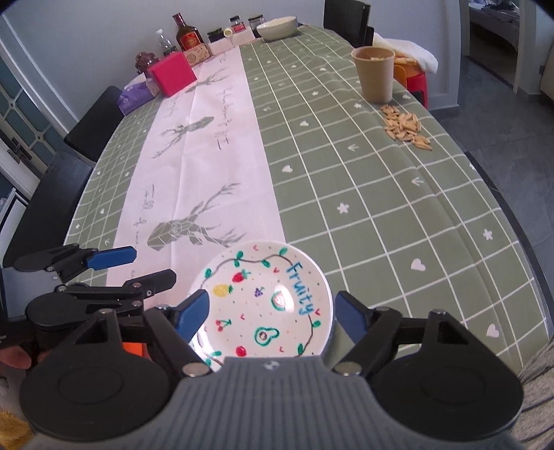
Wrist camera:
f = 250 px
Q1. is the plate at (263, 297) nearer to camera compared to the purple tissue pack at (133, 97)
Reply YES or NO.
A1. YES

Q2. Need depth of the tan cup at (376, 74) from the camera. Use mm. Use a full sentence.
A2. In this image, the depth of the tan cup at (376, 74) is roughly 334 mm.

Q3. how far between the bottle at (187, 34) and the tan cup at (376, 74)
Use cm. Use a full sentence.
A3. The Euclidean distance from the bottle at (187, 34) to the tan cup at (376, 74) measures 89.4 cm.

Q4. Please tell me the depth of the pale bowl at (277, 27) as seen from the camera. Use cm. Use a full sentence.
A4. Relative to the camera, the pale bowl at (277, 27) sits at a depth of 67.3 cm.

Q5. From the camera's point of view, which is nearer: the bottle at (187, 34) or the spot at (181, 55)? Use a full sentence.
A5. For the bottle at (187, 34) versus the spot at (181, 55), closer to the camera is the spot at (181, 55).

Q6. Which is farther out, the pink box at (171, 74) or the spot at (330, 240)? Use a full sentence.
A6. In terms of distance to the camera, between the pink box at (171, 74) and the spot at (330, 240) the larger belongs to the pink box at (171, 74).

